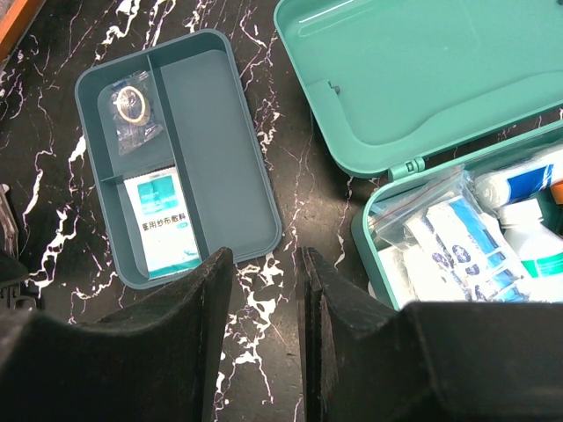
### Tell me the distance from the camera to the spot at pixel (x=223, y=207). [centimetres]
33 cm

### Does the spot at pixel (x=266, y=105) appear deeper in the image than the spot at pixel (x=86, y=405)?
yep

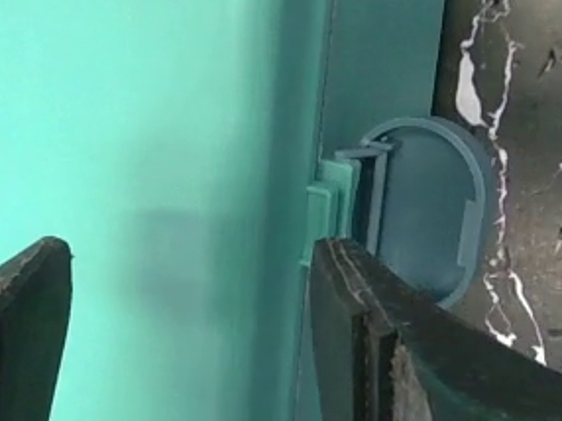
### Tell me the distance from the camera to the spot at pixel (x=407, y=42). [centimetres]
24 cm

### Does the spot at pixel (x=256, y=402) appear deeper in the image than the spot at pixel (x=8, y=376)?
yep

